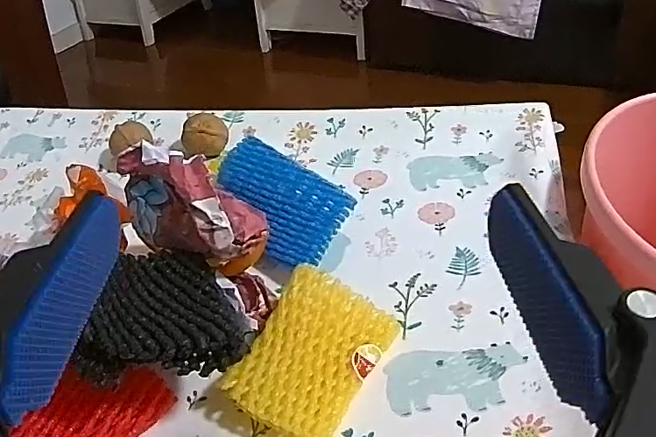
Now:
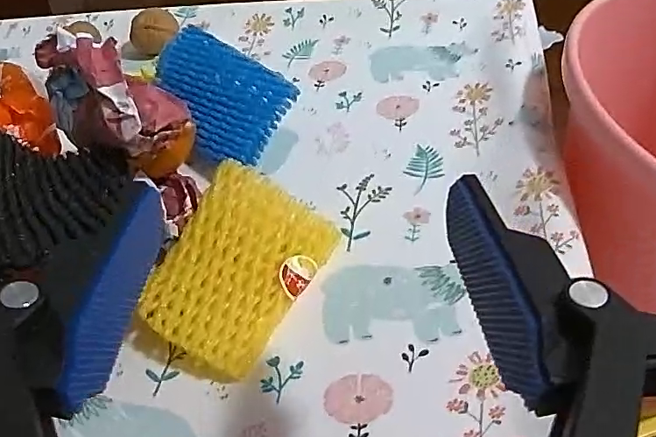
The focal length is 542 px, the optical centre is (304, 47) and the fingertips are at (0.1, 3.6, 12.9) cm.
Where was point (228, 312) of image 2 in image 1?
[311, 393]
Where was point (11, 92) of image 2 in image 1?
[84, 192]
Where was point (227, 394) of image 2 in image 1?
out of view
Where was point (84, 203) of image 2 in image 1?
[188, 304]
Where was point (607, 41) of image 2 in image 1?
[619, 150]
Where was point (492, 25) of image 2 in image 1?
[515, 136]
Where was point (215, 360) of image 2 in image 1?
[302, 433]
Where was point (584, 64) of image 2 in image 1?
[599, 171]
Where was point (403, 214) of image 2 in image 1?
[448, 307]
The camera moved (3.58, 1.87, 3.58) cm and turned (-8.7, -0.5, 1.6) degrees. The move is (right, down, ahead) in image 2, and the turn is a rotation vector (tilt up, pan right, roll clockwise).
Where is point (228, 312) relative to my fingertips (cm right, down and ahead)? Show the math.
Match in image 1: (311, 393)
Lens distortion: too large to triangulate
Depth: about 17.9 cm
Right of the camera: about -2.8 cm
Down from the camera: about 9.7 cm
Offset = (right, down, depth) - fingertips = (-2.8, 9.7, 17.9) - (0.1, 3.6, 12.9) = (-2.9, 6.1, 5.0) cm
Is that point where the fingertips would close? no
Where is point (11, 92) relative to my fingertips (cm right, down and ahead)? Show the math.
Match in image 1: (84, 192)
Lens distortion: too large to triangulate
Depth: about 25.9 cm
Right of the camera: about -15.7 cm
Down from the camera: about 2.4 cm
Offset = (right, down, depth) - fingertips = (-15.7, 2.4, 25.9) - (0.1, 3.6, 12.9) = (-15.8, -1.2, 13.0) cm
Is that point where the fingertips would close? no
